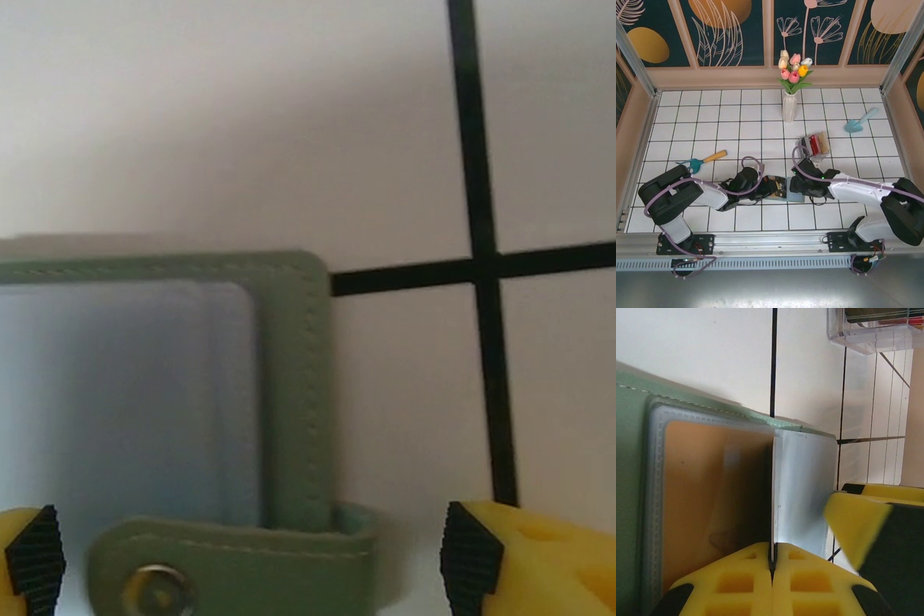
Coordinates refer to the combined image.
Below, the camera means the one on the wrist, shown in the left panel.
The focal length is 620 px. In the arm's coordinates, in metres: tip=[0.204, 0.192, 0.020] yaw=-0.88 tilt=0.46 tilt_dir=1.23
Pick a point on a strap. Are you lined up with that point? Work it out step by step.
Strap: pixel (206, 596)
Where the gripper would land: (250, 538)
Error right in the picture ≈ -0.006 m
Error up in the picture ≈ -0.008 m
Picture right, in the arm's axes = (cos(yaw), sin(yaw)) = (cos(-0.88), sin(-0.88)) = (0.637, -0.771)
Picture up, in the arm's axes = (-sin(yaw), cos(yaw)) = (0.771, 0.637)
Move = error right * picture right + error up * picture up = -0.006 * (0.637, -0.771) + (-0.008) * (0.771, 0.637) = (-0.010, 0.000) m
New position = tip + move = (0.204, 0.192) + (-0.010, 0.000) = (0.194, 0.192) m
Length of the move = sqrt((-0.010)^2 + 0.000^2) = 0.010 m
Lined up (within 0.02 m)? 0.010 < 0.02, so yes
